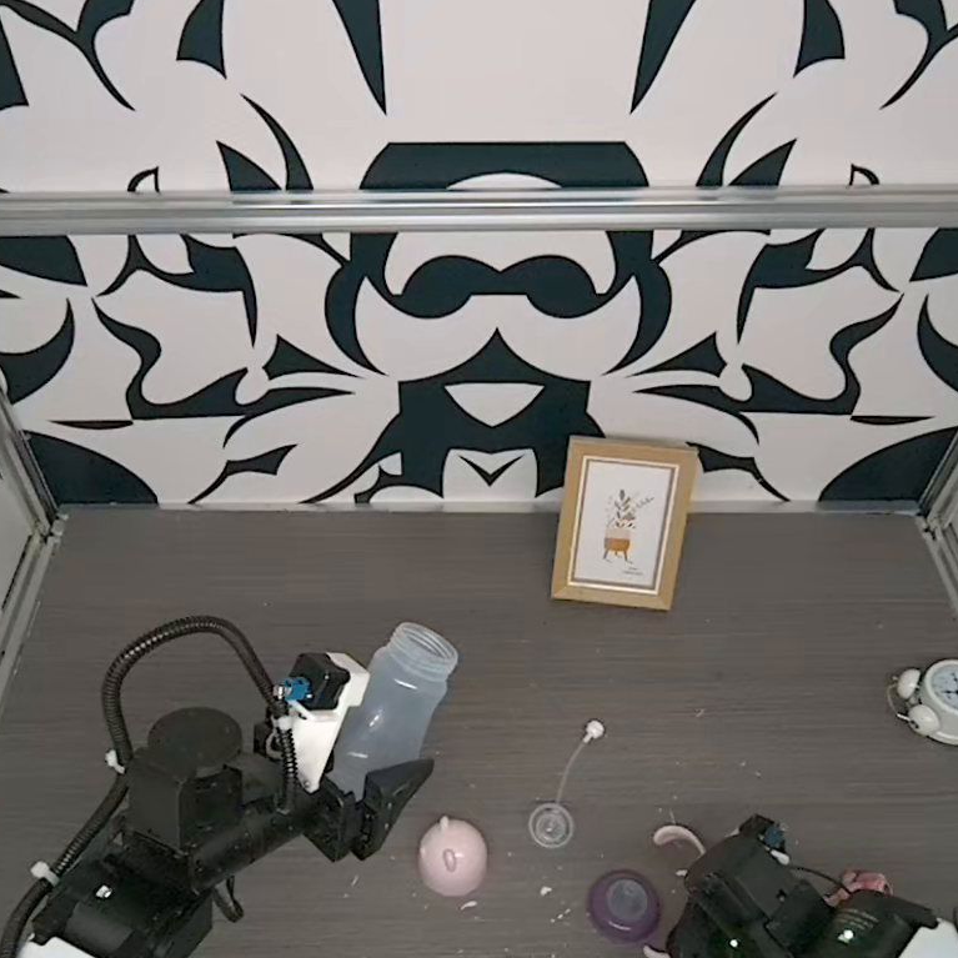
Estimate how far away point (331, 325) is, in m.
1.069
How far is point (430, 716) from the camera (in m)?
0.713
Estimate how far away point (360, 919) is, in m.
0.899
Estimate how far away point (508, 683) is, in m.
1.075
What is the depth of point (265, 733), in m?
0.697
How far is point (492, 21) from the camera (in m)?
0.825
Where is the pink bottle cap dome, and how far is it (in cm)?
(452, 856), 88.2 cm
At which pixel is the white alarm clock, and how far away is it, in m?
(954, 700), 0.999 m
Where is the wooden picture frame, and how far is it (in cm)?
(626, 505), 109.1 cm
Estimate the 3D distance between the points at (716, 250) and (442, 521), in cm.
47.9
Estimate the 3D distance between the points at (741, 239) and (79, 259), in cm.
69.8
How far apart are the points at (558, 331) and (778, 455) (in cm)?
34.9
